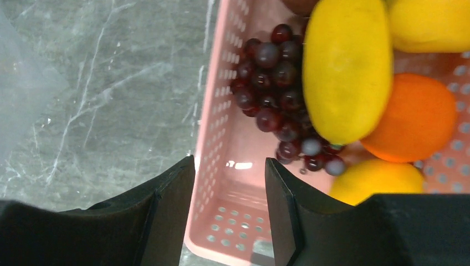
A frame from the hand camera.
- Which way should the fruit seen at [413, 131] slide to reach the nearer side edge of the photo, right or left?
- Right
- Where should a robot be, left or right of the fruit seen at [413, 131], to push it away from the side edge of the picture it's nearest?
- Right
